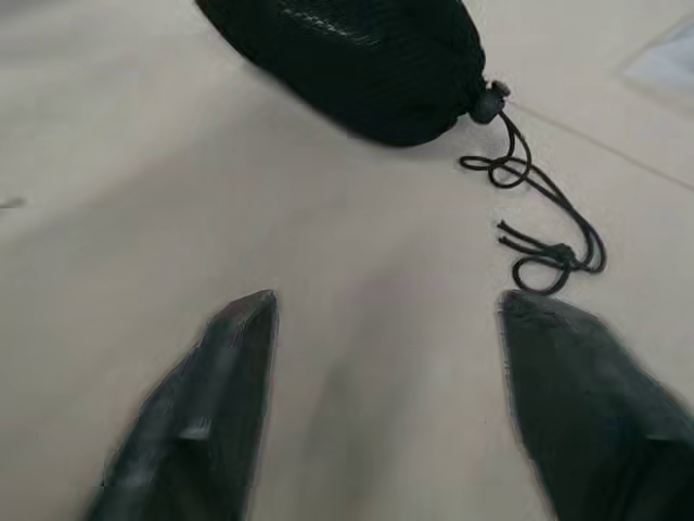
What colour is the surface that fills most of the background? The surface is a pale beige or off-white colour.
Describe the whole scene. A dark pouch with a cord lock lies at the top of the view on a pale surface, and its knotted cord trails down the right side. Two dark gripper fingers point in from the bottom corners with an empty gap between them. Part of a pale, whitish item is visible near the upper right edge.
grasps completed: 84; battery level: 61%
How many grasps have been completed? 84 grasps have been completed.
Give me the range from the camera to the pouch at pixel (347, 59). 191 millimetres, roughly.
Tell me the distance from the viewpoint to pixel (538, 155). The depth is 217 millimetres.
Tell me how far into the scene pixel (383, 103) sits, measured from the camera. Its depth is about 199 millimetres.
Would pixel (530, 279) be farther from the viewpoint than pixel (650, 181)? No.
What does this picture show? It shows a black drawstring pouch lying on a pale surface, with two dark gripper fingers reaching in from the bottom.
